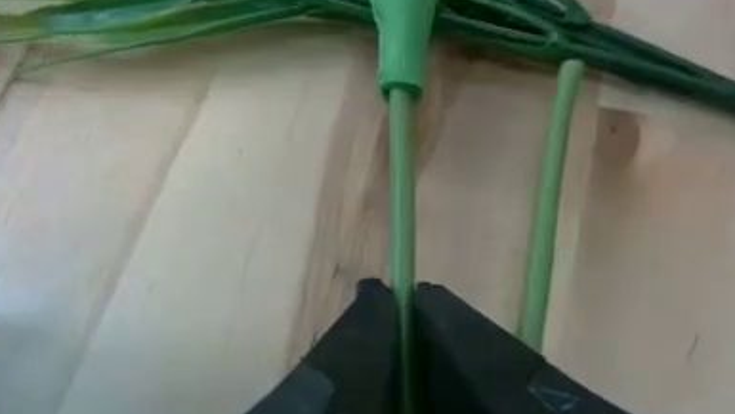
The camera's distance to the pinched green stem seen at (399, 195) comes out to 11.4 centimeters.
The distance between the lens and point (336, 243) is 12.1 centimeters.
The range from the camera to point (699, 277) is 11.0 centimeters.
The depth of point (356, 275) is 11.8 centimeters.
